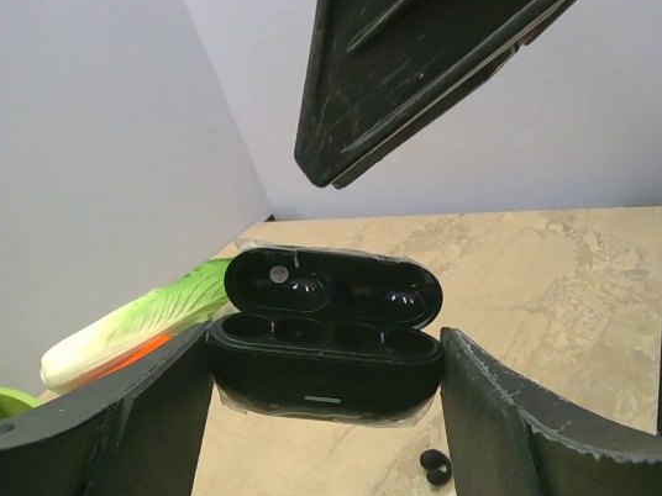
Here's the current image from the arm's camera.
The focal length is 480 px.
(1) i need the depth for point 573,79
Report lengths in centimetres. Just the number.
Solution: 59
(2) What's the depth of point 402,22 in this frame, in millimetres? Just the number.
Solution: 124
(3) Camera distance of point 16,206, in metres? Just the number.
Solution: 0.63
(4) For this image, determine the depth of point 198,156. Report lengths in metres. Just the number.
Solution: 0.87
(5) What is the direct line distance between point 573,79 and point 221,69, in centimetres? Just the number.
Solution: 59
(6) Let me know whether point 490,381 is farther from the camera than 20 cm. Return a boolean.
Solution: False
